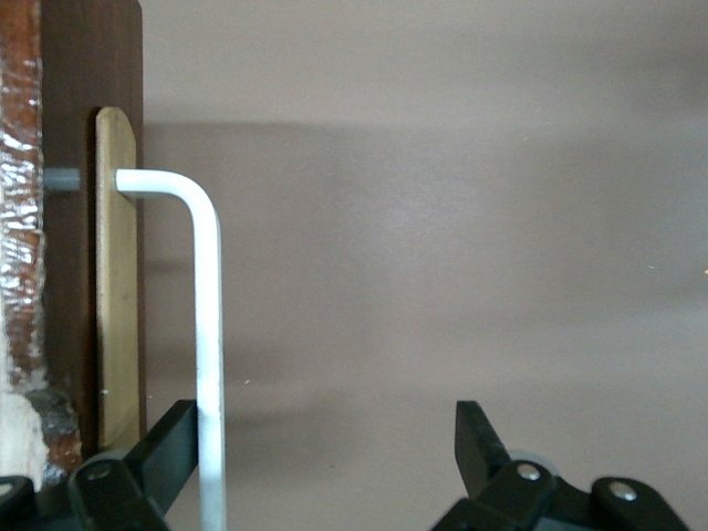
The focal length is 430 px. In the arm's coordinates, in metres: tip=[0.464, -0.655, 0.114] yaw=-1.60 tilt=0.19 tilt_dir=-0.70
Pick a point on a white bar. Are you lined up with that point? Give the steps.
White bar: at (138, 183)
Where the gripper would land: (321, 374)
Offset right in the picture: about -0.062 m
Offset up in the picture: about 0.089 m
Picture right, in the arm's axes = (cos(yaw), sin(yaw)) = (cos(-1.60), sin(-1.60)) = (-0.029, -1.000)
Picture up, in the arm's axes = (-sin(yaw), cos(yaw)) = (1.000, -0.029)
Move = offset right * picture right + offset up * picture up = -0.062 * (-0.029, -1.000) + 0.089 * (1.000, -0.029) = (0.091, 0.059) m
Goal = tip + move = (0.464, -0.655) + (0.091, 0.059) = (0.555, -0.596) m
Distance to move = sqrt(0.091^2 + 0.059^2) = 0.108 m
Lined up (within 0.02 m)? 0.108 >= 0.02, so no
